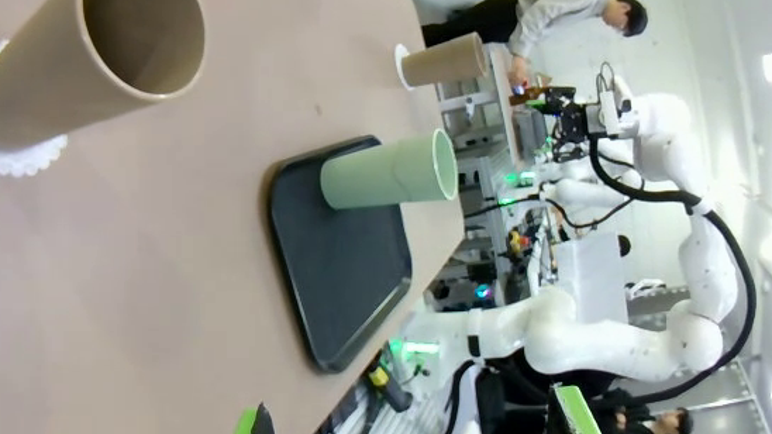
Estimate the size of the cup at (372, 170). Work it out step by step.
Physical size ≈ 17.2 cm
Opposite edges: (321, 175), (455, 163)
Apparent size = √((455 - 321)² + (175 - 163)²) = 135 px
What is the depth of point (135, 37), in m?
0.265
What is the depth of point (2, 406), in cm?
24.7
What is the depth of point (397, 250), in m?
0.842
